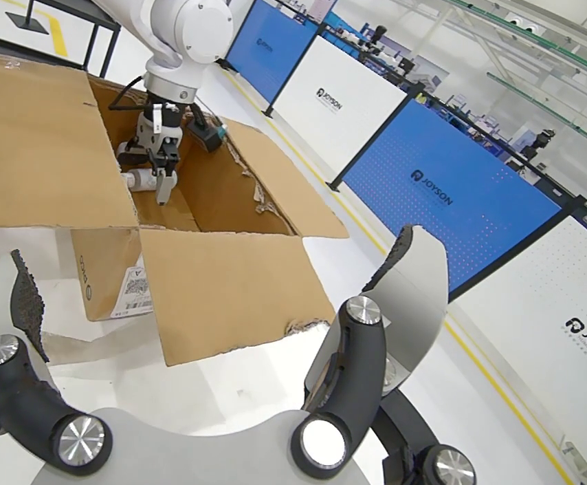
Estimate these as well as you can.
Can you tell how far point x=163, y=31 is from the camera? 0.365 meters
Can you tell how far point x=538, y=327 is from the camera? 2.603 meters
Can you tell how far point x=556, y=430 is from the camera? 2.520 meters
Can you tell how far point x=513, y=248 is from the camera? 2.712 meters
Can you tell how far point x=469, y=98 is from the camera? 5.659 meters
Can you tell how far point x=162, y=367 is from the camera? 0.382 meters
